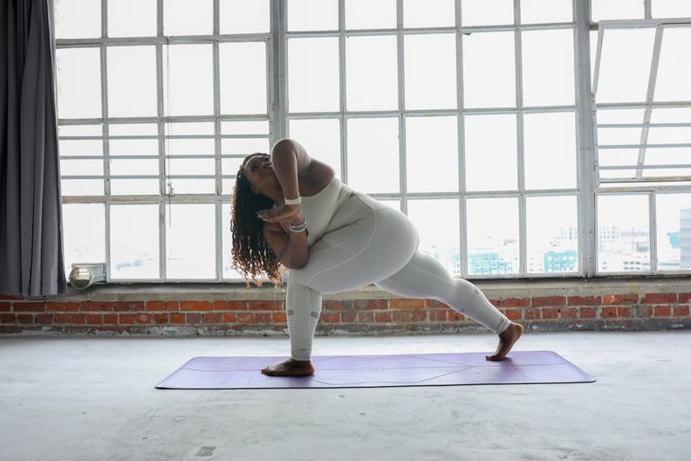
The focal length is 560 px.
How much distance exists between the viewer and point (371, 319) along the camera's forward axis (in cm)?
382

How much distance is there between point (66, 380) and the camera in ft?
8.76

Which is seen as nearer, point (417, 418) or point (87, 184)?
point (417, 418)

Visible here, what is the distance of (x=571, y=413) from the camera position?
79.7 inches

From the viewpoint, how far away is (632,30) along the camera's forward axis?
12.7ft

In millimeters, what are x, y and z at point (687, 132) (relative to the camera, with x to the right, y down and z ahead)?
(2384, -685, 3908)

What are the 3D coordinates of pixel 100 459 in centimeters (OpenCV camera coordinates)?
(-72, 67, 164)

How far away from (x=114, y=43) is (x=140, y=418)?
117 inches

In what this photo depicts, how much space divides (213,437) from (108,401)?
28.6 inches

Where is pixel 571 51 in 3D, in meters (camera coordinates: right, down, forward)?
(1.59, -1.26, 3.93)

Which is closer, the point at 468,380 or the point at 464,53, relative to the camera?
the point at 468,380

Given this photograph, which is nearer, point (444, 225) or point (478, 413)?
point (478, 413)

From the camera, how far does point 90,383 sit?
2.60 metres

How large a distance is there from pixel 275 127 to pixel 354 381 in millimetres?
2054

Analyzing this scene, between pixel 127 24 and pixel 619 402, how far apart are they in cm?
386

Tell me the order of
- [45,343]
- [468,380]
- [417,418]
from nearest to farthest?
[417,418] < [468,380] < [45,343]

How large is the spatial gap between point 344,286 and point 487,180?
1.79m

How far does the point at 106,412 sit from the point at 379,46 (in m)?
2.94

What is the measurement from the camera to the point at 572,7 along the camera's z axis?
3906 mm

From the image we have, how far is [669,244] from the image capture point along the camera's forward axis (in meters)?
3.93

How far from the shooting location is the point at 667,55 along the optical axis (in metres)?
3.89

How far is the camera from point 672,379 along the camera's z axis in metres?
2.51

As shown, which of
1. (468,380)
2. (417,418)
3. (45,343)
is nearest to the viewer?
(417,418)
